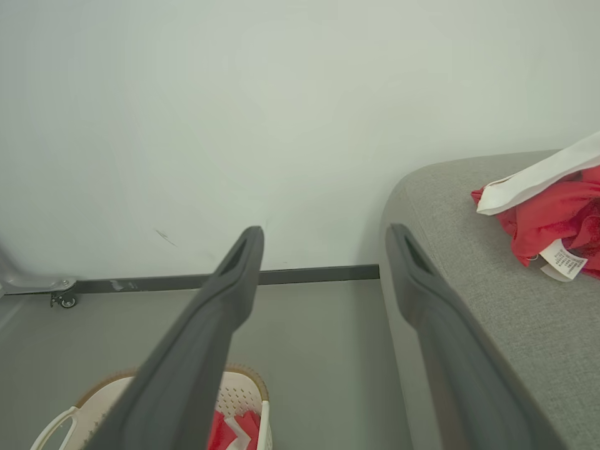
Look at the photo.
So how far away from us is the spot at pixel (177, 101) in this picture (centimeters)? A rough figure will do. 56cm
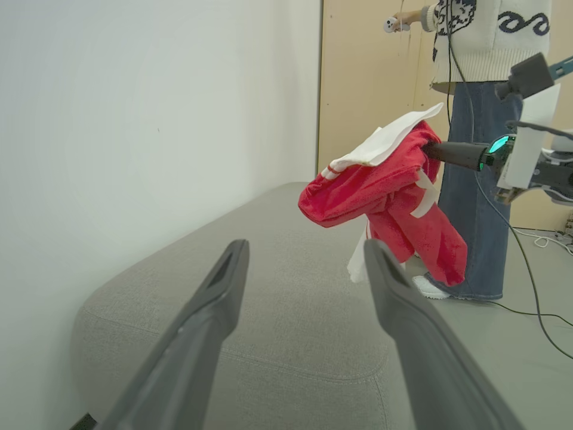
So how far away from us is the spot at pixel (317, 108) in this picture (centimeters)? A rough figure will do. 164cm
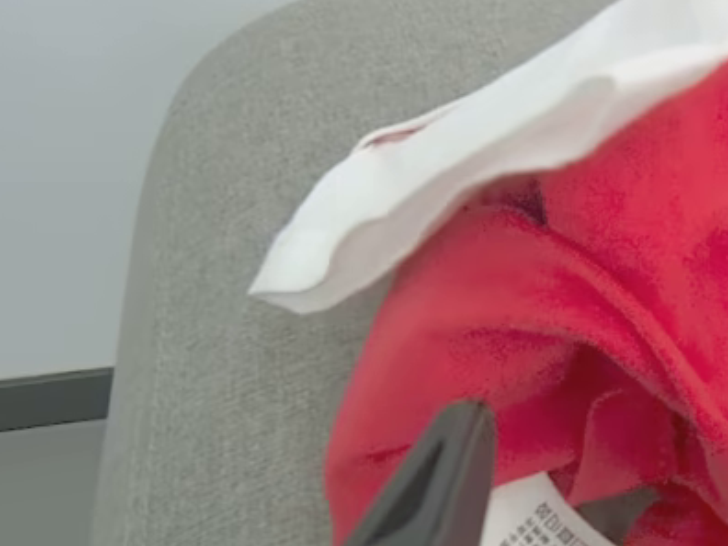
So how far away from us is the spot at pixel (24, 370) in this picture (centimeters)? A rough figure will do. 67cm
